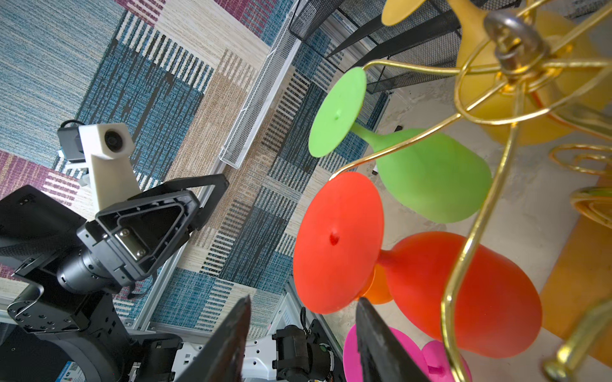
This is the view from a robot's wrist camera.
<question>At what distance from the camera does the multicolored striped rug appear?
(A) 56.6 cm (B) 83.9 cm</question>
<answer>(A)</answer>
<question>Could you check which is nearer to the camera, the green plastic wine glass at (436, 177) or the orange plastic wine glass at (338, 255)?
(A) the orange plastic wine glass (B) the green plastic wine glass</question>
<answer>(A)</answer>
